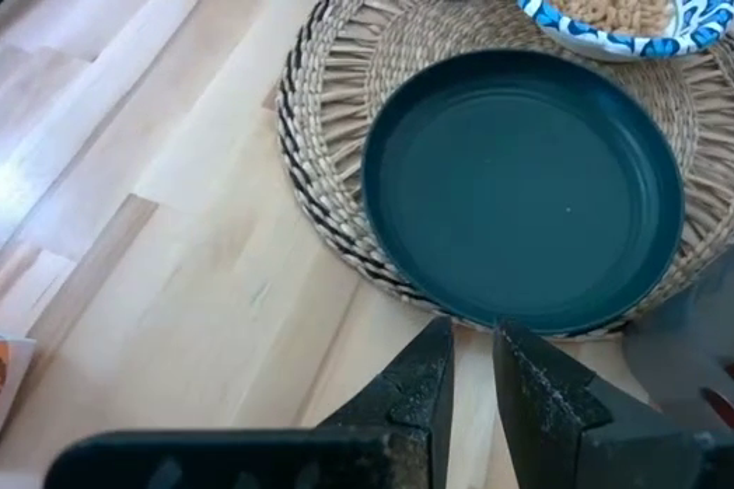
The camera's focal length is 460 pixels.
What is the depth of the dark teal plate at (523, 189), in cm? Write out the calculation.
True size ~ 19.3 cm
Edges: (364, 165), (682, 215)
Size in the image = sqrt((682 - 364)**2 + (215 - 165)**2) = 322 px
Distance = focal length * true size / size in the image = 460 * 19.3 / 322 = 27.6 cm
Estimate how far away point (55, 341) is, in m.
0.255
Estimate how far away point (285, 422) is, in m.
0.246
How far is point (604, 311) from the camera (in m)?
0.250
